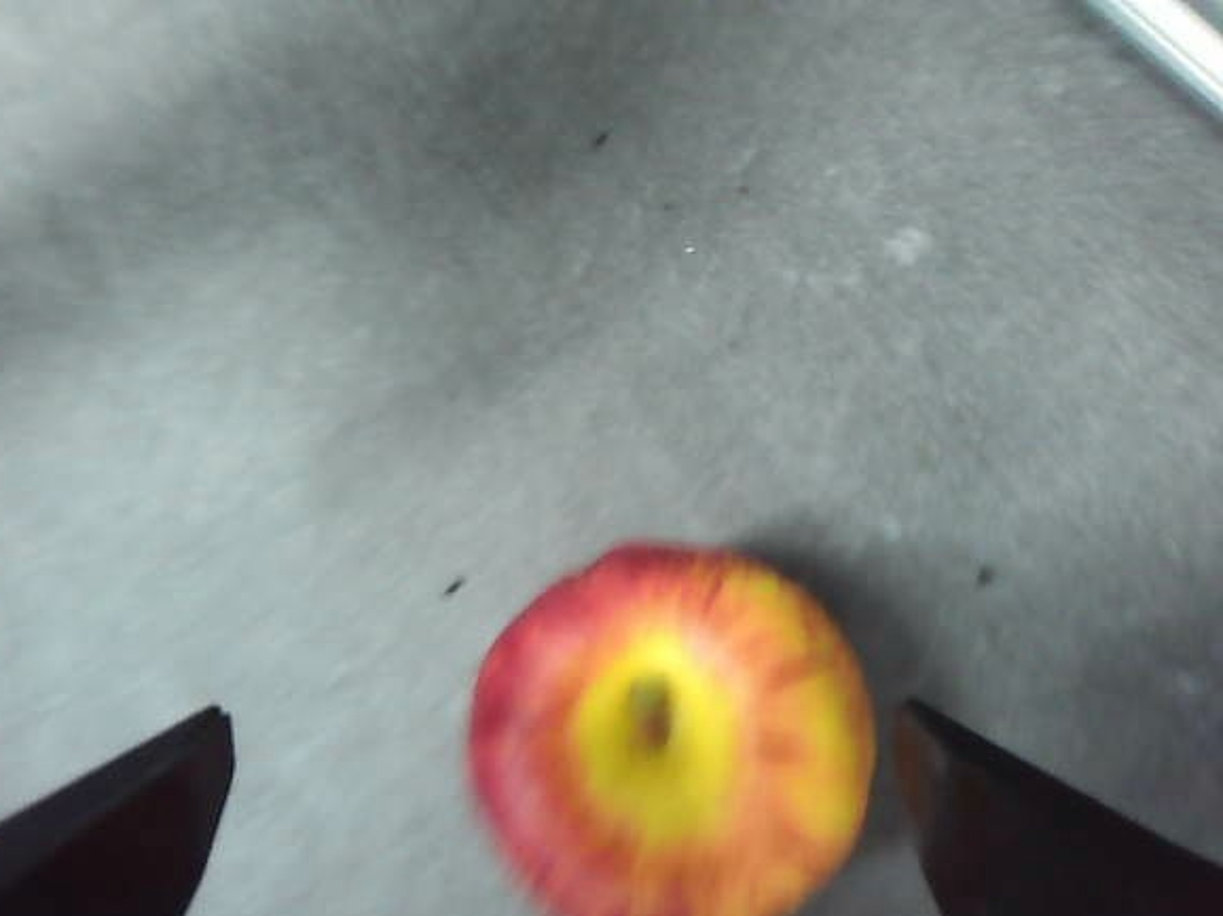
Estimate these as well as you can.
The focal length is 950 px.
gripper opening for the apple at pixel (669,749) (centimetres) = 6.9
